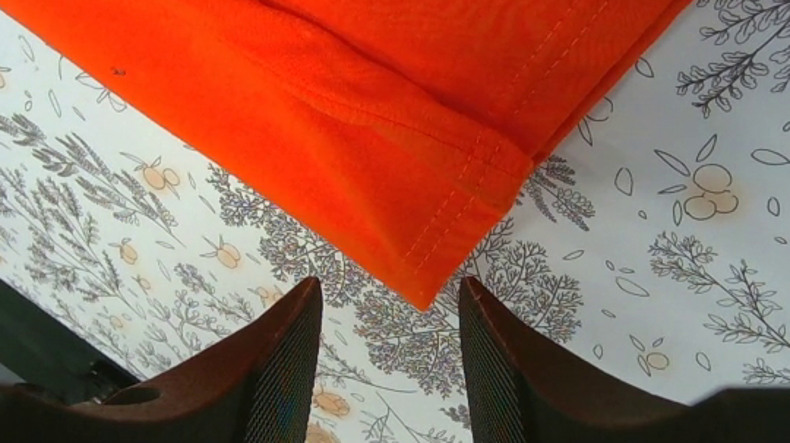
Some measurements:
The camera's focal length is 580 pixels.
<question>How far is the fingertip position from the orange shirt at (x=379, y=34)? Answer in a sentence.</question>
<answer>Right now, the orange shirt is 76 millimetres from the gripper tips.</answer>
